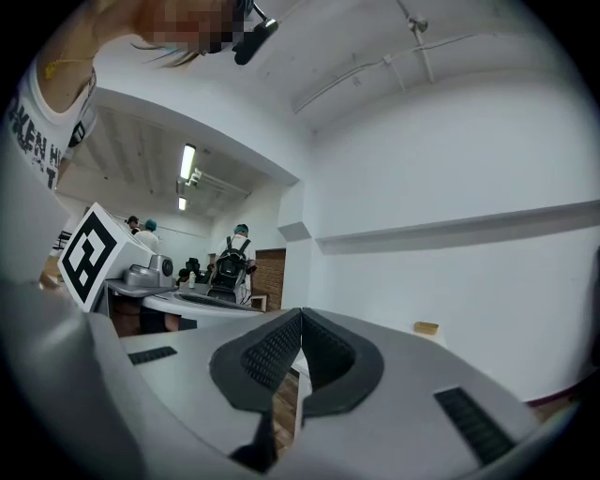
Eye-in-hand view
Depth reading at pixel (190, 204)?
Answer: 4.64 metres
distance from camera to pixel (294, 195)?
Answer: 1.61 metres
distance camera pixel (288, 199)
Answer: 1.68 metres
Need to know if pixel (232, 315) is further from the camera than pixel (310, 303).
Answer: no
